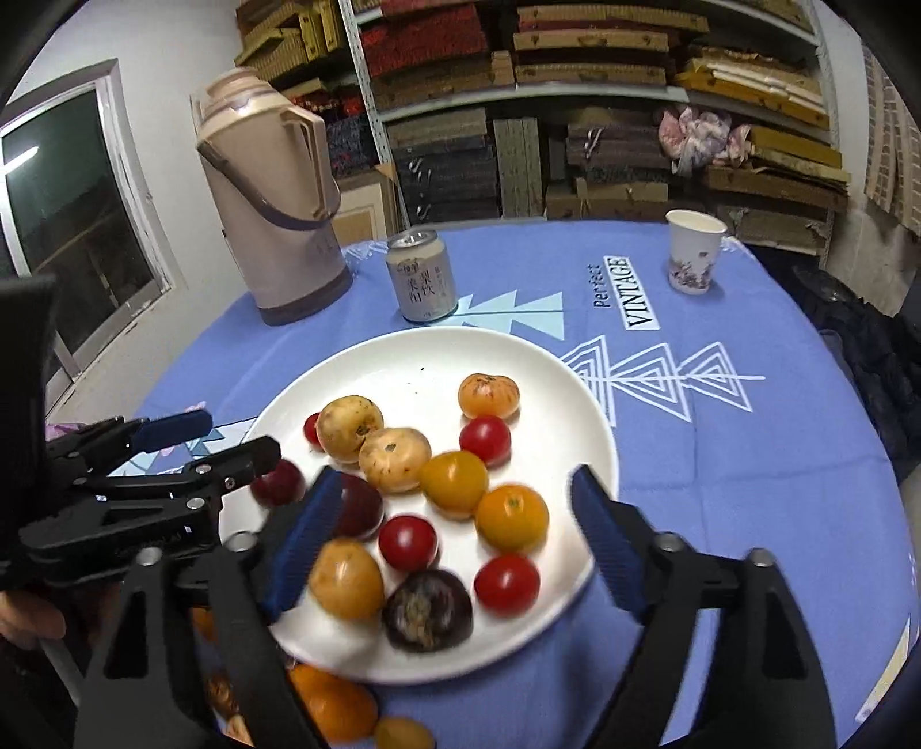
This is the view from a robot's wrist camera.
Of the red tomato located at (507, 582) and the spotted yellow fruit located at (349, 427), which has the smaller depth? Pretty sure it's the red tomato.
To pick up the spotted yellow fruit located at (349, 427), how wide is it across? 3.4 cm wide.
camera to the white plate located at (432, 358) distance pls That's 29.5 cm.
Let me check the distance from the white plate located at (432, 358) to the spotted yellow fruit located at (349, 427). I get 10.5 cm.
